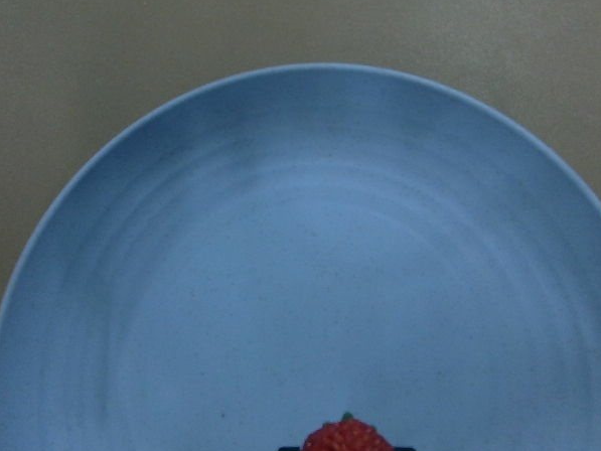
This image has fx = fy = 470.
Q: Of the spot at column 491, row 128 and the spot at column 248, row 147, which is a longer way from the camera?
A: The spot at column 248, row 147
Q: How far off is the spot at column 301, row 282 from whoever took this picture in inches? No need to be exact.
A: 7 inches
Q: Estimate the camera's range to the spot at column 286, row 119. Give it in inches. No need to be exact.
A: 7 inches
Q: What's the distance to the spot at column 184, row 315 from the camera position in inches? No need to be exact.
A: 7 inches
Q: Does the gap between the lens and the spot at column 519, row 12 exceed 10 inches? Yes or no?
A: No
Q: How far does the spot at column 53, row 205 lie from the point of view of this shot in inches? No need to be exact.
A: 7 inches
